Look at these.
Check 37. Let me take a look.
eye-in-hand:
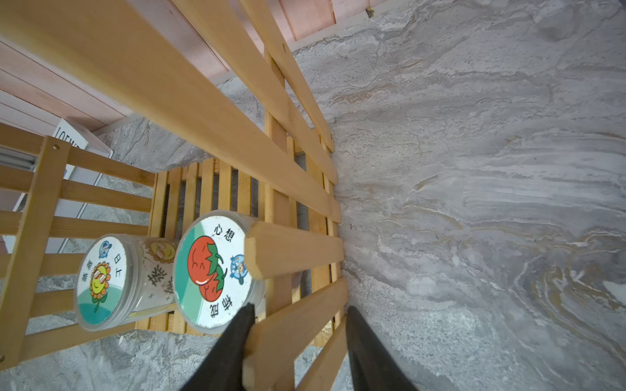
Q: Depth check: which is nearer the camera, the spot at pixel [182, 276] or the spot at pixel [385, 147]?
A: the spot at pixel [182, 276]
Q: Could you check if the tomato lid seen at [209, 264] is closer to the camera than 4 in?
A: no
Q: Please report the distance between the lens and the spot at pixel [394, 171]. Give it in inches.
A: 9.3 in
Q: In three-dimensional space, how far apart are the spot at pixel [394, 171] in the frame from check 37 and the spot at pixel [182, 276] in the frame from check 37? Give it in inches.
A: 8.7 in
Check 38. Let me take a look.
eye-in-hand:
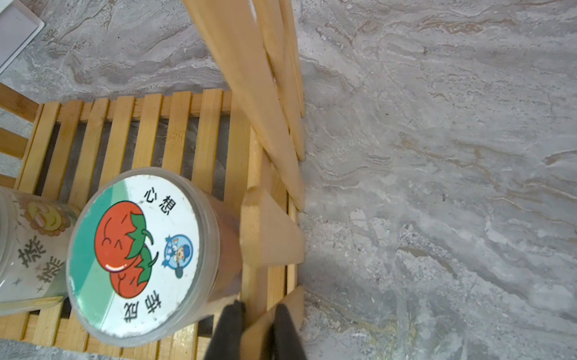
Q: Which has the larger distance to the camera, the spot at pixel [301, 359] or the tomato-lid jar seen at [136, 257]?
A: the tomato-lid jar seen at [136, 257]
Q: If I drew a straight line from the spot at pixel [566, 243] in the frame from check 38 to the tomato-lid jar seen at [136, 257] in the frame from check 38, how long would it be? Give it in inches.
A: 10.9 in
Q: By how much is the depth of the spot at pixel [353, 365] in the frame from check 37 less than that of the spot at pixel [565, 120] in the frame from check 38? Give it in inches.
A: 6.5 in
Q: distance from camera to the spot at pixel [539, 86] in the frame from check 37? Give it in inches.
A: 8.0 in
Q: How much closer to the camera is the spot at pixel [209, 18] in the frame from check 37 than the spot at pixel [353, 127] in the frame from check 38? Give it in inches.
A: 7.4 in
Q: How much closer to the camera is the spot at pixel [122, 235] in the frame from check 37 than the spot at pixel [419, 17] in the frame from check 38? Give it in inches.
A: 2.6 in
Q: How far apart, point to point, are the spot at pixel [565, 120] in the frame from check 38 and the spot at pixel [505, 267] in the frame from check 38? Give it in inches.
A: 4.6 in
